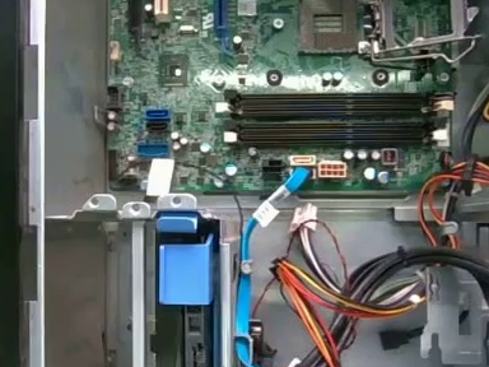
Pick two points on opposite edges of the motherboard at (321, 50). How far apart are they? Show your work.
True size ≈ 24.3 cm
Edges: (110, 50), (457, 50)
Apparent size = 457 − 110 = 347 px
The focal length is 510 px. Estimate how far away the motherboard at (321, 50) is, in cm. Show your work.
Distance from the camera = focal length × true size ÷ apparent size = 510 × 24.3 ÷ 347 = 35.7 cm
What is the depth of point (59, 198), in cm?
29.1
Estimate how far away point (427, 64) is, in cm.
34.7
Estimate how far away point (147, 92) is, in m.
0.36
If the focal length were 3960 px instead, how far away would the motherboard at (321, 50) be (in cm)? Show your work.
Distance from the camera = focal length × true size ÷ apparent size = 3960 × 24.3 ÷ 347 = 277.3 cm
